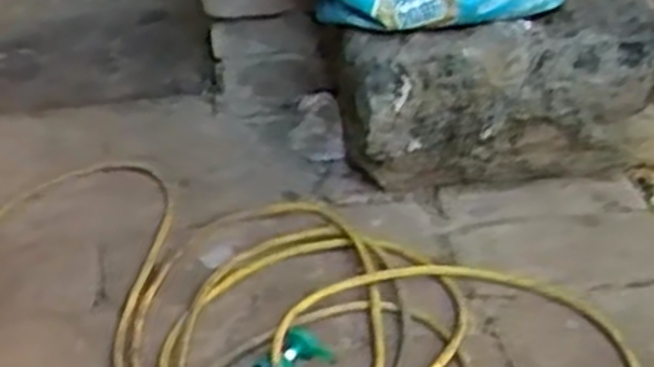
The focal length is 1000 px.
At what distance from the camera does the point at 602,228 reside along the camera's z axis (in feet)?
3.544

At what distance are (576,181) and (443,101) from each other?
20.1 centimetres

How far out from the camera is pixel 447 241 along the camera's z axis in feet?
3.512

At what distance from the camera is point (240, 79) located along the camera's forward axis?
4.246 feet

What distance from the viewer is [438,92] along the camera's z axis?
3.414 feet

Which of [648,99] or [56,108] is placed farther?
[56,108]

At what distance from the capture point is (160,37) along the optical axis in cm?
148.1

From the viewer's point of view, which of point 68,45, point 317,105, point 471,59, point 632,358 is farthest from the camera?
point 68,45

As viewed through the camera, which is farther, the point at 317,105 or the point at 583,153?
the point at 317,105

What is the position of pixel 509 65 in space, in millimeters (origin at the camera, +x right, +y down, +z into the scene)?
(190, -123, 1052)

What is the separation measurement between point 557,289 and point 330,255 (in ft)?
0.765

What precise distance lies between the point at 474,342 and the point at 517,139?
258mm

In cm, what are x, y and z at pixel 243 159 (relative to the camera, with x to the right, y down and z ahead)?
(-10.4, -3.0, 124.1)

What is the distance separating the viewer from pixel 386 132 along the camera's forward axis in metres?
1.083

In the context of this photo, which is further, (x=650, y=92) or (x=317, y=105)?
(x=317, y=105)

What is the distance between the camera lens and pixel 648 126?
109.9 centimetres

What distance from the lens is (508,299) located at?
0.984 metres

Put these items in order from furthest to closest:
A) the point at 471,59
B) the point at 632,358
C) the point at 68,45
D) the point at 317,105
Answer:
the point at 68,45
the point at 317,105
the point at 471,59
the point at 632,358

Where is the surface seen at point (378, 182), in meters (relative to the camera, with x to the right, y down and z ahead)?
(0.057, -0.001, 1.118)

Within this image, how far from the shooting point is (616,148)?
1.119m

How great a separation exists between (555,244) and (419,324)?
18.5 cm

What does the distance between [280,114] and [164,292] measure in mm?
361
